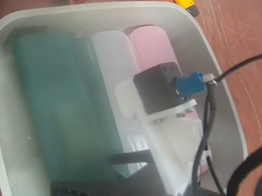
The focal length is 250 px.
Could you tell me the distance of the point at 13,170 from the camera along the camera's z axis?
0.892 ft

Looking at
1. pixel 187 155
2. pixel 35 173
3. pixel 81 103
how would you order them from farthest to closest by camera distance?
1. pixel 81 103
2. pixel 35 173
3. pixel 187 155

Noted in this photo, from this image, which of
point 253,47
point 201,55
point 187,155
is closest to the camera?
point 187,155

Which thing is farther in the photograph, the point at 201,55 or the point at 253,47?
the point at 253,47

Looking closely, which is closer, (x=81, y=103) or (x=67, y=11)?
(x=67, y=11)

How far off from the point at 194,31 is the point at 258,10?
35.2 cm

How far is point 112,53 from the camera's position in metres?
0.379

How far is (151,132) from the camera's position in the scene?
23.2cm

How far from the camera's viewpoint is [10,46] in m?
0.279

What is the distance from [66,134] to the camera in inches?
11.66

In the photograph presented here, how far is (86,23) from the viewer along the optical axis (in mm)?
336

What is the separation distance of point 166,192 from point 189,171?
2.4cm

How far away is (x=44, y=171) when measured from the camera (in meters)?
0.296

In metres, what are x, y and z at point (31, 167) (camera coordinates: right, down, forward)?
(-0.113, 0.078, 0.286)

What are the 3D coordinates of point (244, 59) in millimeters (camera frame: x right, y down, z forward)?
(218, -80, 630)

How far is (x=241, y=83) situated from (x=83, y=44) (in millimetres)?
374

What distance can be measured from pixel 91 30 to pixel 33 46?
0.327ft

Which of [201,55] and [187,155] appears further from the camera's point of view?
[201,55]

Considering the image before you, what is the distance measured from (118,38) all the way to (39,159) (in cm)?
20.3

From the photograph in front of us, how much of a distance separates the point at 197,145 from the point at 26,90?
17.7 cm

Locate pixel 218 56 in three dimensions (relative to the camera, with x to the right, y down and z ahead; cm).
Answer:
(15.9, -8.0, 57.9)

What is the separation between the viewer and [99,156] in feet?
1.033

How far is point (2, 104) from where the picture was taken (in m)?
0.274
